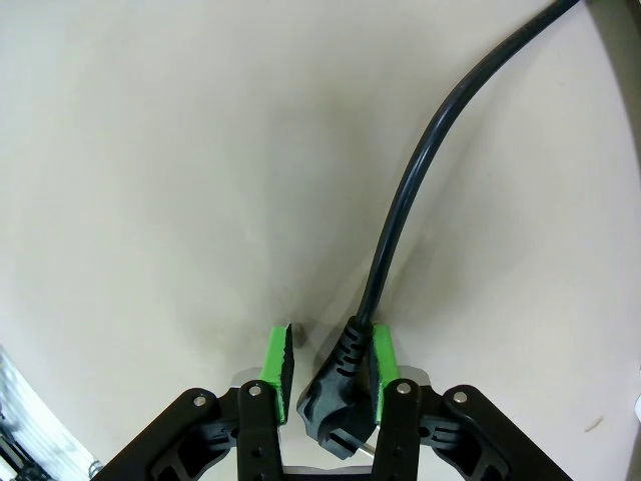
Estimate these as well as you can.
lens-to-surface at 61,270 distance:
159 mm
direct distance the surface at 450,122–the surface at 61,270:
199 mm
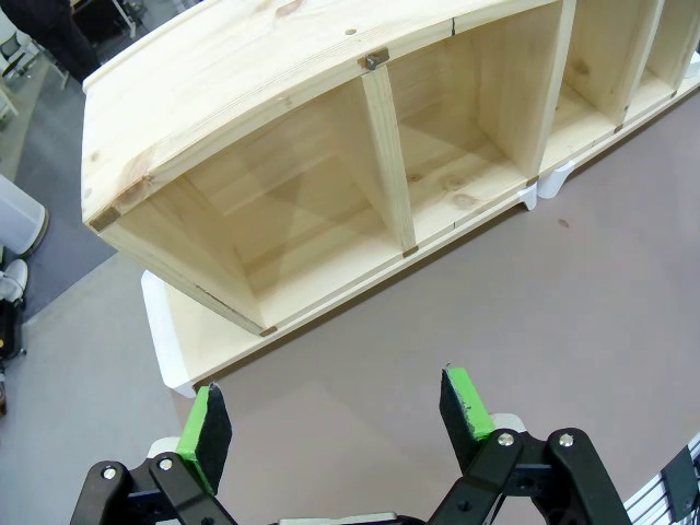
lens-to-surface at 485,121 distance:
479 mm
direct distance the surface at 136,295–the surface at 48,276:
683 mm
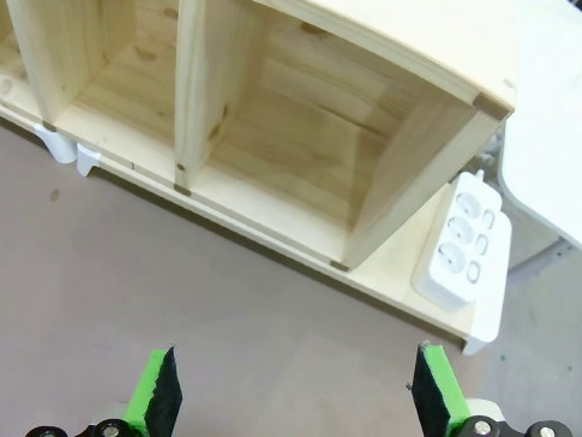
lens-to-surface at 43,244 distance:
456 mm
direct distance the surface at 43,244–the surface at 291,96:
354 mm
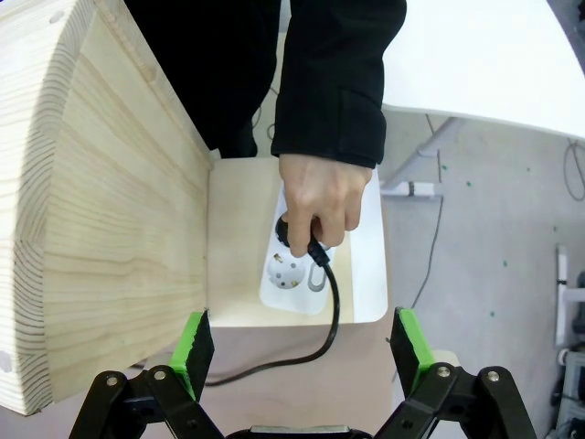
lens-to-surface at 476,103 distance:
473 mm
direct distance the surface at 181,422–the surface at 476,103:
586 mm
